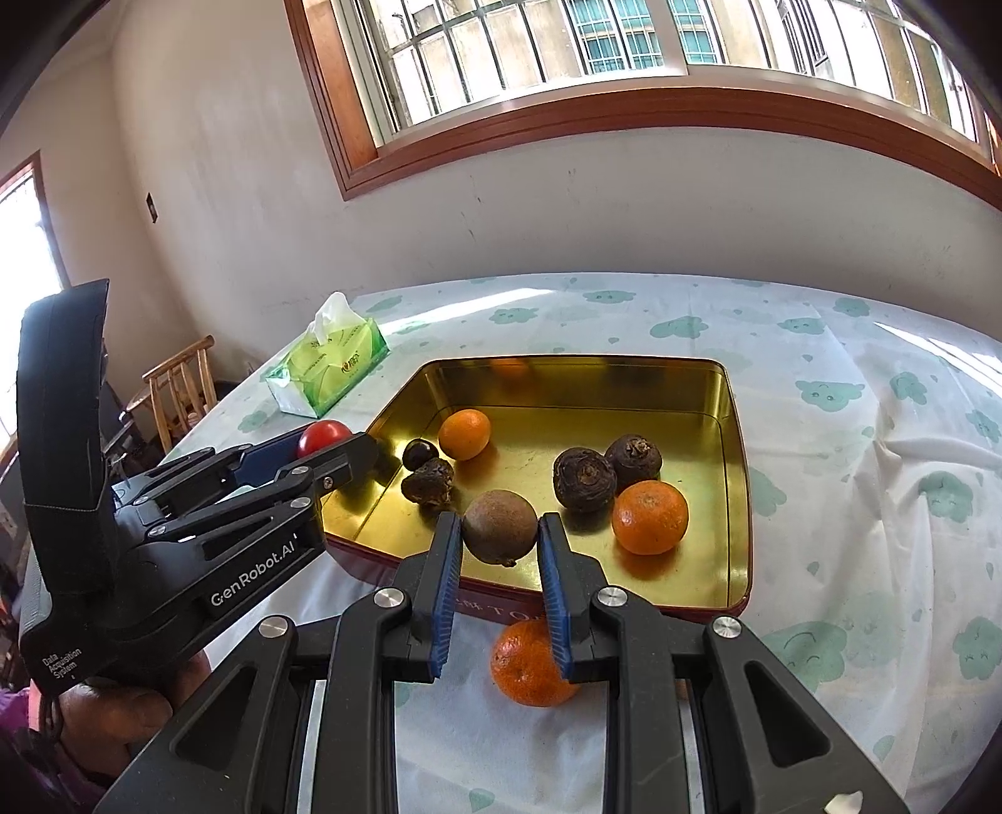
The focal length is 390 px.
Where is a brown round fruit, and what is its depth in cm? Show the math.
Location: (499, 528)
Opposite edges: (472, 555), (527, 500)
Span in pixels = √((527 − 472)² + (555 − 500)²) = 78 px
Real span ≈ 2.4 cm
Distance from the camera = focal length × real span ÷ span in pixels = 390 × 2.4 ÷ 78 = 12.0 cm
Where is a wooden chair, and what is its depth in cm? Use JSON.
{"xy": [182, 389], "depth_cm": 100.9}
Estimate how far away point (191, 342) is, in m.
2.152
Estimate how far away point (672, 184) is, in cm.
46.5
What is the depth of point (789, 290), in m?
0.381
